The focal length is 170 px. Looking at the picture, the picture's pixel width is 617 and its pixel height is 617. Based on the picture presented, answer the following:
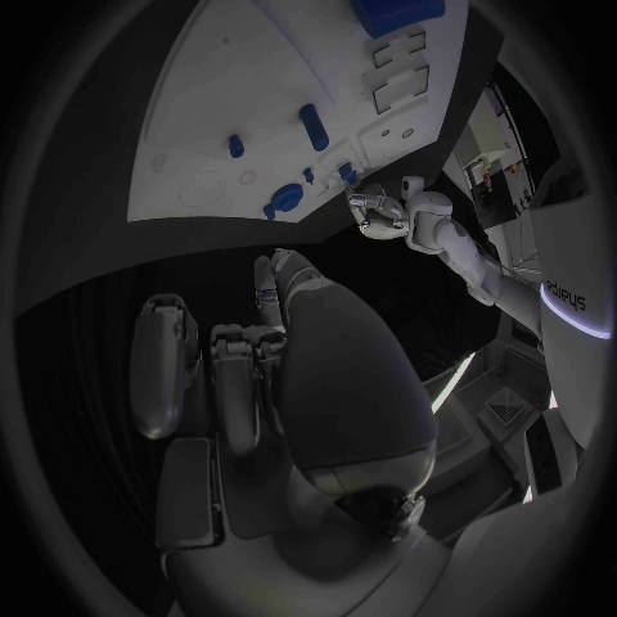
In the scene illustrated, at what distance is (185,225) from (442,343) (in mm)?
1597

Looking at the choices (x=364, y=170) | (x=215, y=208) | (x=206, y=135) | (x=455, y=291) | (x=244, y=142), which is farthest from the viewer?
(x=455, y=291)

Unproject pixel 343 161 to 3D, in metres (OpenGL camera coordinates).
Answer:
(0.067, 0.193, -0.242)

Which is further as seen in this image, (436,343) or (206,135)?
(436,343)

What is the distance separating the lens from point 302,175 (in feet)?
0.841

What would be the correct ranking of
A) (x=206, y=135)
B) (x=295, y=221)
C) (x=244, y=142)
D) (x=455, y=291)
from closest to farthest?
(x=206, y=135) → (x=244, y=142) → (x=295, y=221) → (x=455, y=291)

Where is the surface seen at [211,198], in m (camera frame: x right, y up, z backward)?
(-0.134, 0.127, -0.211)

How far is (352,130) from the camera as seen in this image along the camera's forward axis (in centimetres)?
18.7

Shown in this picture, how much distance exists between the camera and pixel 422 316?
3.522 feet

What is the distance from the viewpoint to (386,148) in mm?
234

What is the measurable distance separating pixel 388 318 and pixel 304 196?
0.994 meters

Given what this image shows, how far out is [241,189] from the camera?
226 millimetres

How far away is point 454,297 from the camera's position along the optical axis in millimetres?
1035

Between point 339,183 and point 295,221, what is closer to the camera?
point 339,183

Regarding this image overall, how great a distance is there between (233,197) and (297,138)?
0.122 metres

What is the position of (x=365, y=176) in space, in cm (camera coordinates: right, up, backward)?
(14.0, 23.5, -33.1)

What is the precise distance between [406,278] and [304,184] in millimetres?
1040

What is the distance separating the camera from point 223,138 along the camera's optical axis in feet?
0.405

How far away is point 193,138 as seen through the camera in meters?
0.107

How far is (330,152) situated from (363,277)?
0.935 meters

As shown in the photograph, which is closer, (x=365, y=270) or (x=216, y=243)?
(x=216, y=243)

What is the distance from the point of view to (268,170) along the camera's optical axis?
211mm

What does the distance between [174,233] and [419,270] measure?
131.1cm
